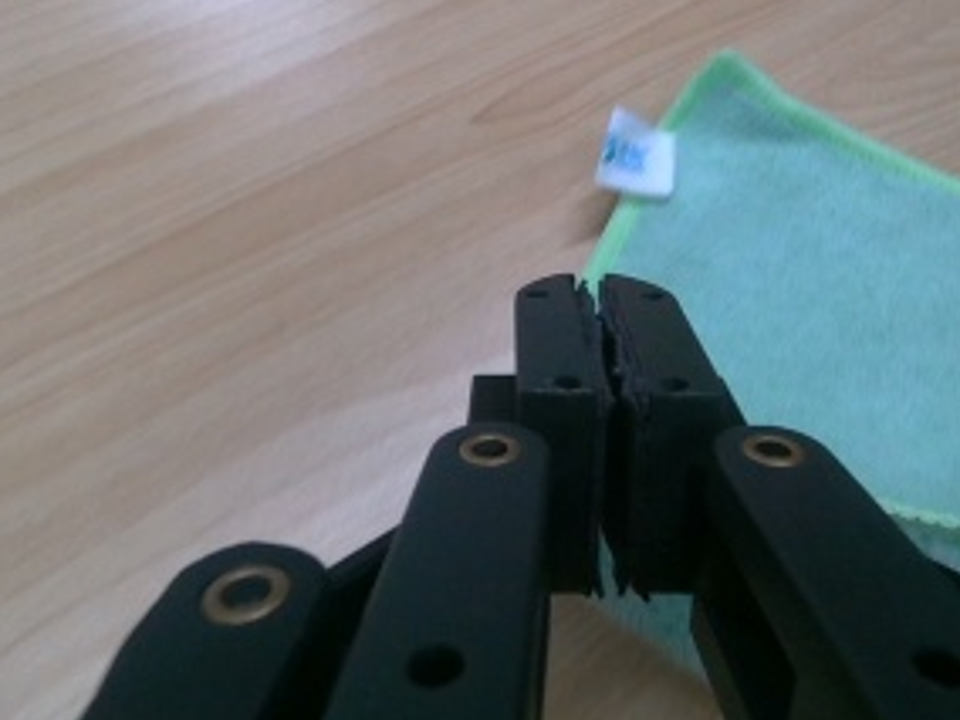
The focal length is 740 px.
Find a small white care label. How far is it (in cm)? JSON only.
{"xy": [640, 157], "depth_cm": 20.6}
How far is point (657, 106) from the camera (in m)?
0.232
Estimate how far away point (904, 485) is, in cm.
18.7
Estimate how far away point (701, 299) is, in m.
0.204
